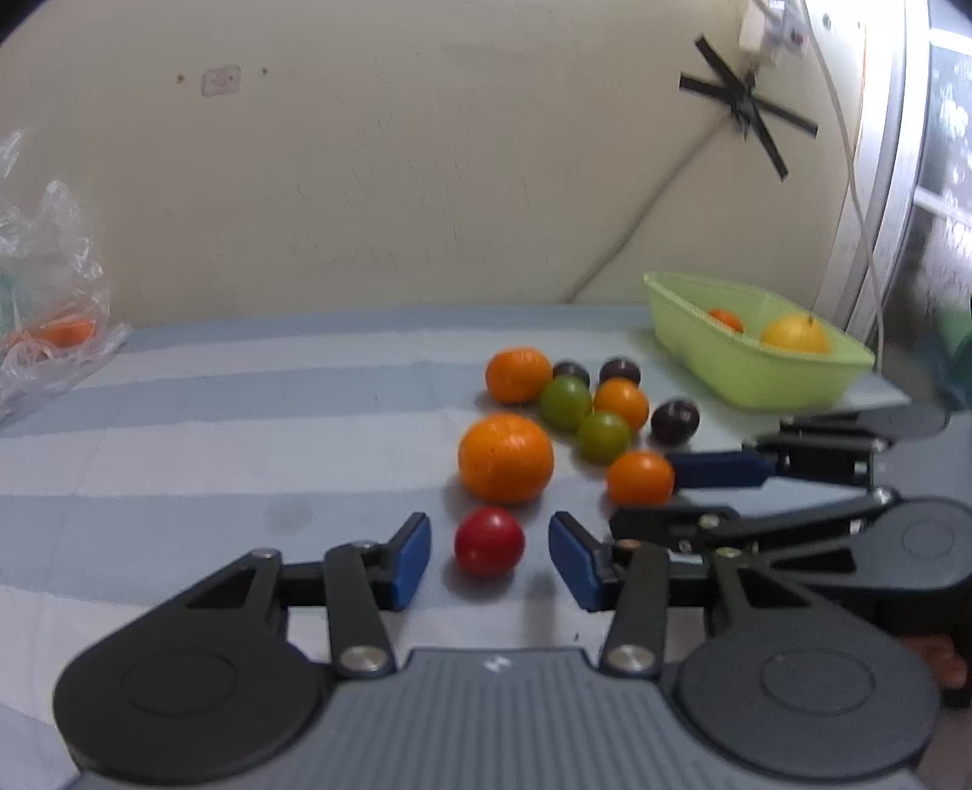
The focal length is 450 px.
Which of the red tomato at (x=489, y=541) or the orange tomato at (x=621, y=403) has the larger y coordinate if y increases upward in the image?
The orange tomato.
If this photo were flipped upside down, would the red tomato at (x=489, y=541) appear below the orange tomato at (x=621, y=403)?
No.
